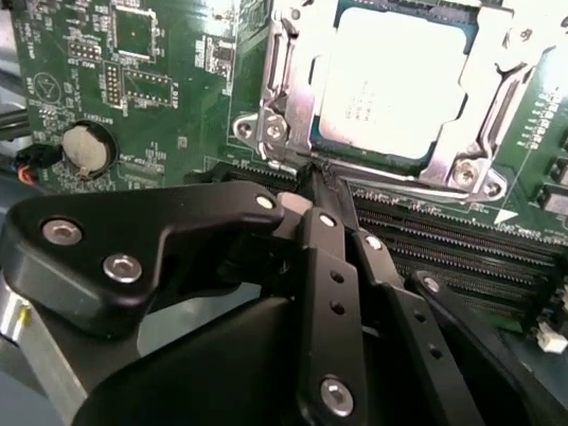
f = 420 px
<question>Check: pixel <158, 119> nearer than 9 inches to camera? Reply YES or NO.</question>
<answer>YES</answer>
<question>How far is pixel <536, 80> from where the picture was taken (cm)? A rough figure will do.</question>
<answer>Estimated at 13 centimeters.</answer>
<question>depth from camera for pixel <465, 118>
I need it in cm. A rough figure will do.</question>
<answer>That's 14 centimeters.</answer>
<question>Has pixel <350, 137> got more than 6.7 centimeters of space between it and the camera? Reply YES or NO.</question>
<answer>YES</answer>
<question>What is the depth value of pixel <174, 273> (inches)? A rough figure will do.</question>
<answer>About 4 inches.</answer>
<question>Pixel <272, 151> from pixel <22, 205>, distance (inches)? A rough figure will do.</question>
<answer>Roughly 4 inches.</answer>
